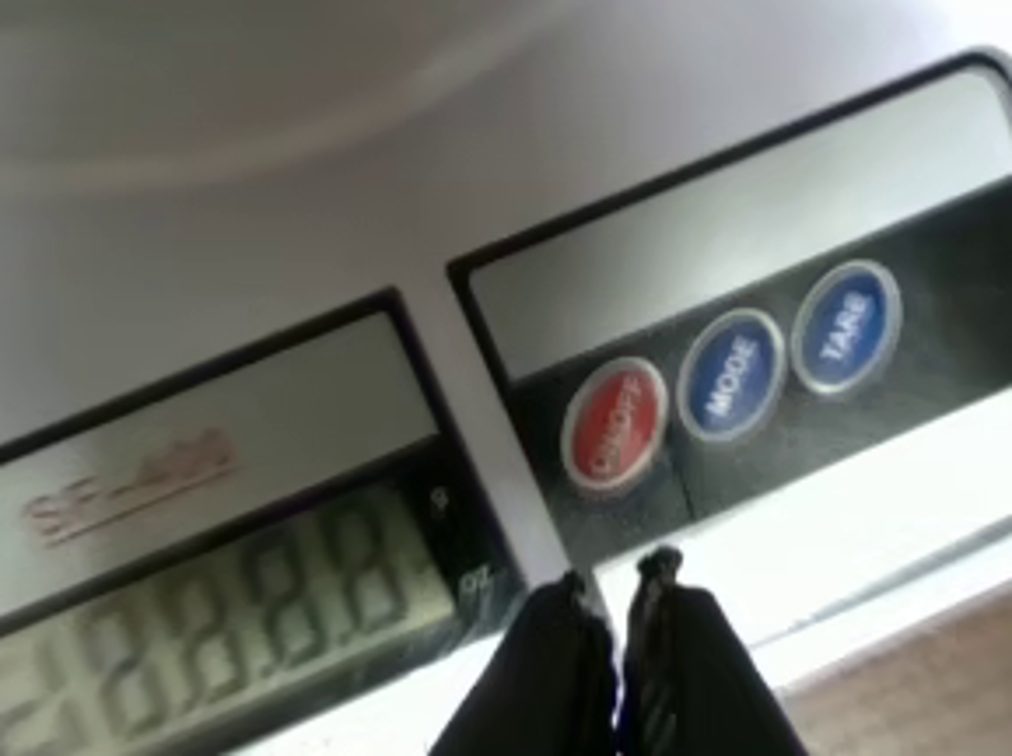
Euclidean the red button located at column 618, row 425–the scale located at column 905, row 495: 0.035 meters
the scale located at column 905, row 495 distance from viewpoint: 0.134 meters
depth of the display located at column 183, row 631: 0.123 meters
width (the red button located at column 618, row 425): 0.011 meters
